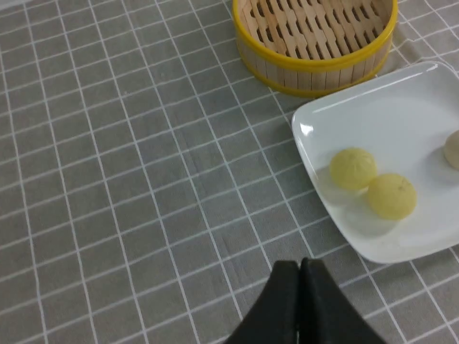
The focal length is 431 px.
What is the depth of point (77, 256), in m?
0.48
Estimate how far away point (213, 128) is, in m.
0.56
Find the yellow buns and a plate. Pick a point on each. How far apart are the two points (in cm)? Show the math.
Yellow buns: at (352, 169), depth ≈ 47.7 cm
Plate: at (403, 105), depth ≈ 55.7 cm
Offset across the image ≈ 11.4 cm
Depth offset = 55.7 − 47.7 = 8.0 cm
Total distance = √(offset across the image² + depth offset²) = √(11.4² + 8.0²) = 13.9 cm
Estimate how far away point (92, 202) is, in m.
0.52
